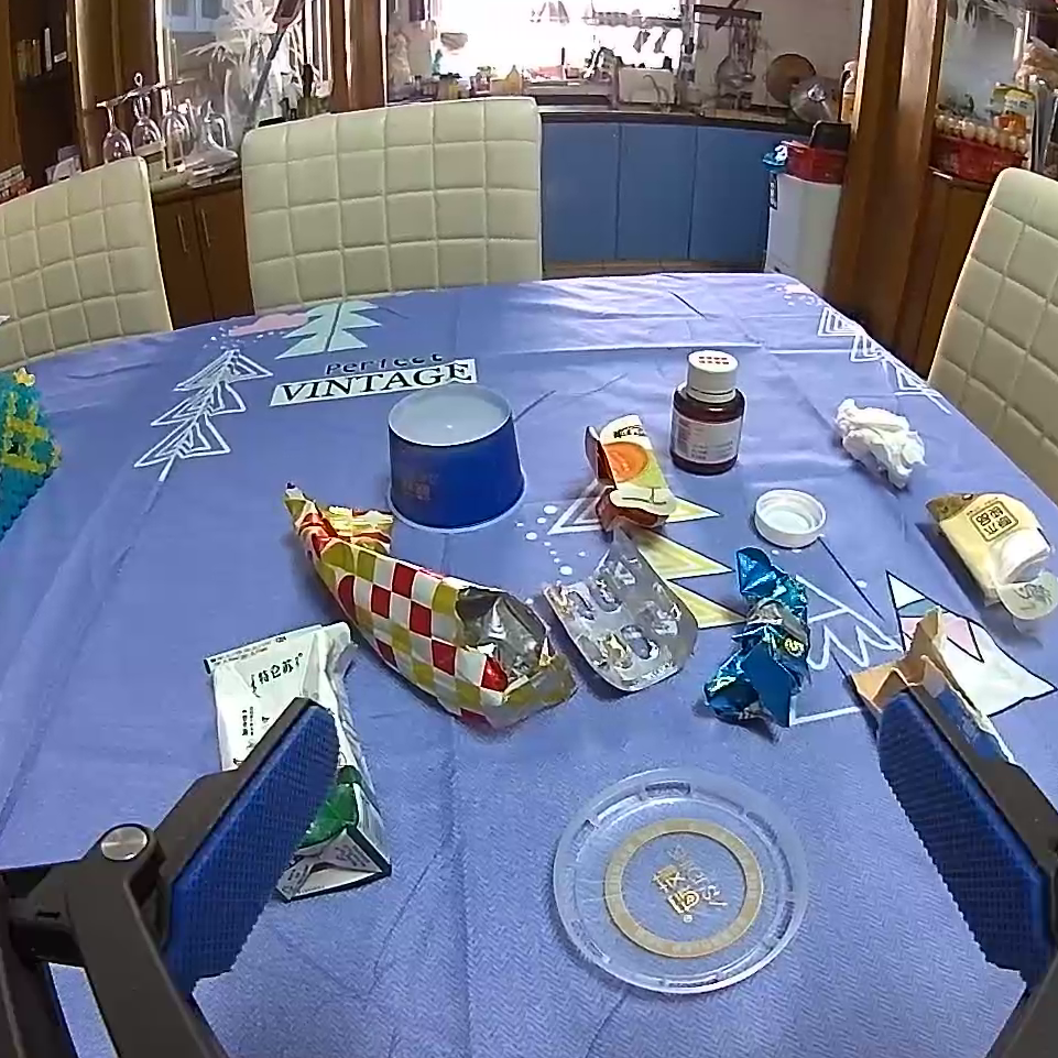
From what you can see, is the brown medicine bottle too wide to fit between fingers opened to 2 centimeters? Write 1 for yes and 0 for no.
1
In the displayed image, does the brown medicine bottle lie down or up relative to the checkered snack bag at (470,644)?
Up
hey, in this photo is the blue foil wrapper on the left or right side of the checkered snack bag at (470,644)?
Right
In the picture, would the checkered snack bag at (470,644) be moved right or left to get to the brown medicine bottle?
Right
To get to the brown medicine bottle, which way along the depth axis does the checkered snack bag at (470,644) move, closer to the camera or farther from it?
Farther
